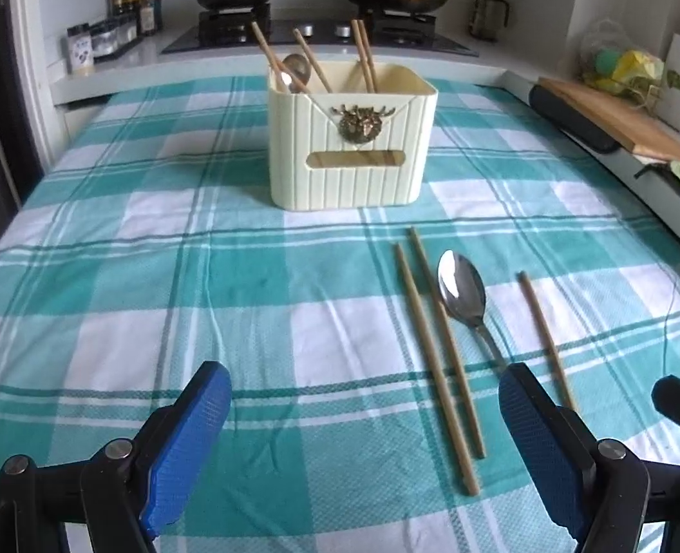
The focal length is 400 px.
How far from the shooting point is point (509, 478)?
0.211 metres

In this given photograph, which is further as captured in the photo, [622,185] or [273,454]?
[622,185]

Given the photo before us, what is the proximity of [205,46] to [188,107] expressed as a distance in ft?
0.839

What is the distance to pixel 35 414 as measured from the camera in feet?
0.707

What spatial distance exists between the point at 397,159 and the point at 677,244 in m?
0.425

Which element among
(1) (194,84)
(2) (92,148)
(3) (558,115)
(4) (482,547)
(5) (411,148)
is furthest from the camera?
(1) (194,84)

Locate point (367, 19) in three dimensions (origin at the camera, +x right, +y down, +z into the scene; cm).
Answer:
(6.6, -69.4, 91.6)

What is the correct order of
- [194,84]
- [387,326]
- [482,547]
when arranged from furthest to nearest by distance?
1. [194,84]
2. [387,326]
3. [482,547]

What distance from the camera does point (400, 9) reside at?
2.755 ft

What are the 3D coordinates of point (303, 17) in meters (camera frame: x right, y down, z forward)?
(-0.132, -0.855, 1.115)

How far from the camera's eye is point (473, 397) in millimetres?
257

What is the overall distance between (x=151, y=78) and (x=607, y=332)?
0.864 metres

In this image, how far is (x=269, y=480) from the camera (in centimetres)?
21.0

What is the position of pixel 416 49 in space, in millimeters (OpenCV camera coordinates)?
(174, -531, 814)

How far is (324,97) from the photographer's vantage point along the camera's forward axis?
1.058 feet

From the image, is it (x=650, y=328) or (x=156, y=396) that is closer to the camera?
(x=156, y=396)

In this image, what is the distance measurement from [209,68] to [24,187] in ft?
1.718

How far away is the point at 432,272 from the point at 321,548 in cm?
23.9

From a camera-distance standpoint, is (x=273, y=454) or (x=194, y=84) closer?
(x=273, y=454)

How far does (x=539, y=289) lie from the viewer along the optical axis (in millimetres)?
338

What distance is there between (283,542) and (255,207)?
1.037ft

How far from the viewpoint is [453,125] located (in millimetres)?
608

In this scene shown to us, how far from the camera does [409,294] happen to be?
325 mm
